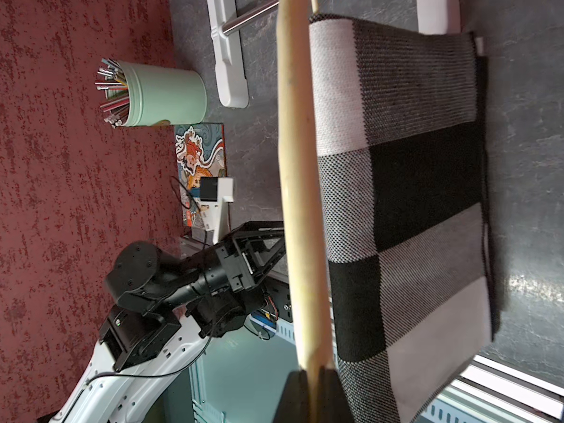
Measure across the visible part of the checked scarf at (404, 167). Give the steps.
Physical size ≈ 30.0 cm
Opposite edges: (396, 27), (420, 413)
Apparent size = √((420 - 396)² + (413 - 27)²) = 387 px
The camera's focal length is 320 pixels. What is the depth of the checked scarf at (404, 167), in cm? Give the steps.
Distance = focal length × physical size / apparent size = 320 × 30.0 / 387 = 24.8 cm
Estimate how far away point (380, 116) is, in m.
0.232
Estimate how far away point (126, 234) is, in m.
0.753
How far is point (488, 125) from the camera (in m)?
0.362
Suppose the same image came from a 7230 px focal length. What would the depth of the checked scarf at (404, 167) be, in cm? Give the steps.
Distance = focal length × physical size / apparent size = 7230 × 30.0 / 387 = 560.5 cm
